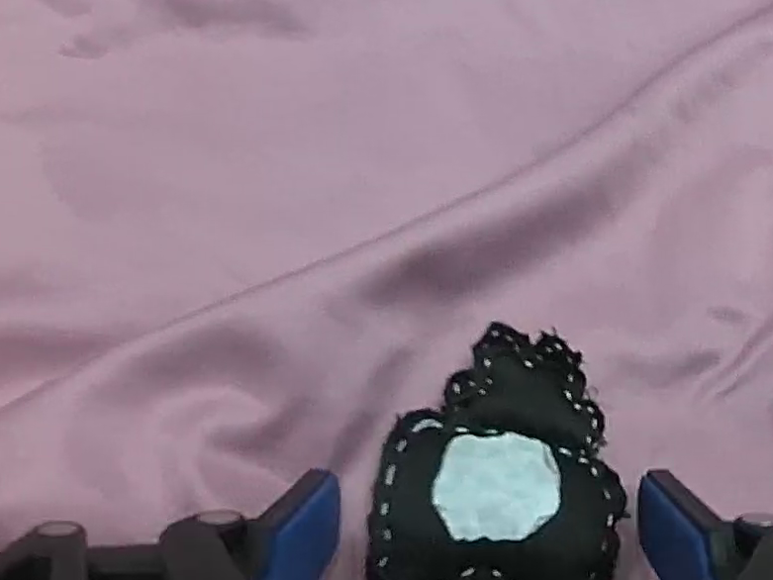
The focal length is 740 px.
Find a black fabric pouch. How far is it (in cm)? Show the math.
Location: (500, 511)
Endpoints: (380, 463), (623, 488)
Span in pixels = √((623 - 380)² + (488 - 463)²) = 244 px
Physical span ≈ 5.2 cm
Depth = focal length × physical span / span in pixels = 740 × 5.2 / 244 = 15.8 cm
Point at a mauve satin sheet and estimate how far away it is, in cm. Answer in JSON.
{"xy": [400, 95], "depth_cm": 21.8}
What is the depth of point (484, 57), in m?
0.231
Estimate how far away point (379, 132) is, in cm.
21.0
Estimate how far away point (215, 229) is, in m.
0.185
